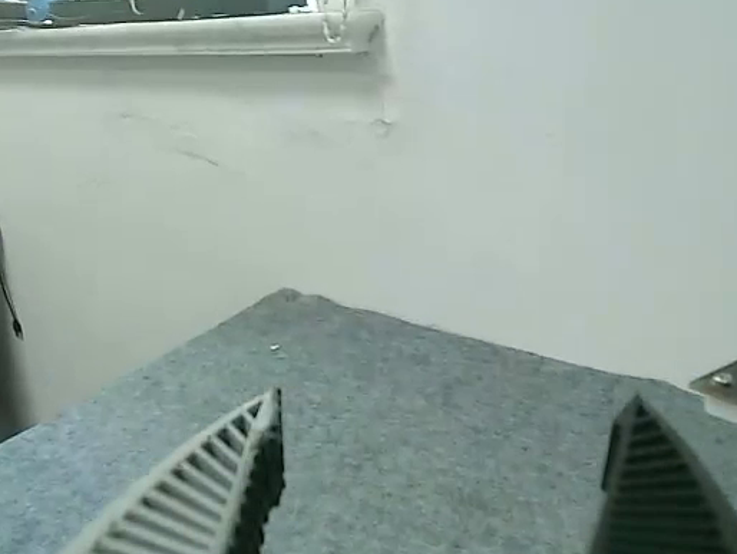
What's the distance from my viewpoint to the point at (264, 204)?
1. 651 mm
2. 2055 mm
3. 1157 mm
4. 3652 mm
1
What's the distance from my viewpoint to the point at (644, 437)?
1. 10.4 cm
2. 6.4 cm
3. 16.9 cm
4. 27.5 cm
1
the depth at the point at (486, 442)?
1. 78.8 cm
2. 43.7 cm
2
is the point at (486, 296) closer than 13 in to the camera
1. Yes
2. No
2
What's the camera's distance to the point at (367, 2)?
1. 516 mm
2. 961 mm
1
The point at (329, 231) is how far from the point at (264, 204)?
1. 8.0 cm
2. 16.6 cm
1
